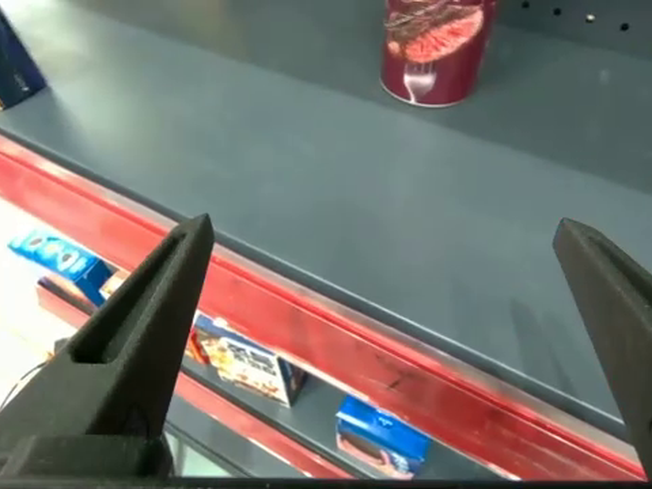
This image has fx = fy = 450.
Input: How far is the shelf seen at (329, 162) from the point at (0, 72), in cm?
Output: Straight line: 22.1 cm.
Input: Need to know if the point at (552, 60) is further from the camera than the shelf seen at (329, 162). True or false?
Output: True.
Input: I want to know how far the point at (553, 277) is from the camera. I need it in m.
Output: It's about 0.231 m away.
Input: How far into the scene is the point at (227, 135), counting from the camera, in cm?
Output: 29.2 cm or so.
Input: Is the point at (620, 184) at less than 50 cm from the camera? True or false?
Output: True.
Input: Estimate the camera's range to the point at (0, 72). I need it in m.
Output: Depth: 0.296 m.
